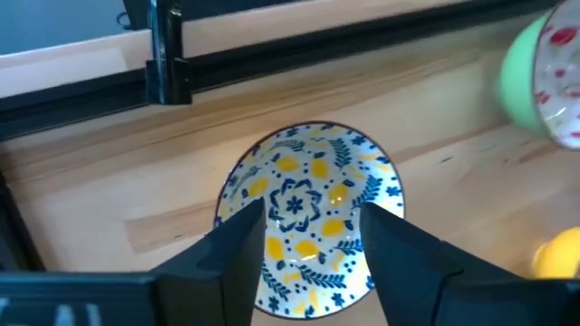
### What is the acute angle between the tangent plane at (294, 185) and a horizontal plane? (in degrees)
10

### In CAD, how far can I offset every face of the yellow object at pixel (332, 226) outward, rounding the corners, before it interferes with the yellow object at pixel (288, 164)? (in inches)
2

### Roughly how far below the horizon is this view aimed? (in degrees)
73

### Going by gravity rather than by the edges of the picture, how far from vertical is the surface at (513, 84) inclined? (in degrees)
18

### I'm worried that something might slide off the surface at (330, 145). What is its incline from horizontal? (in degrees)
67

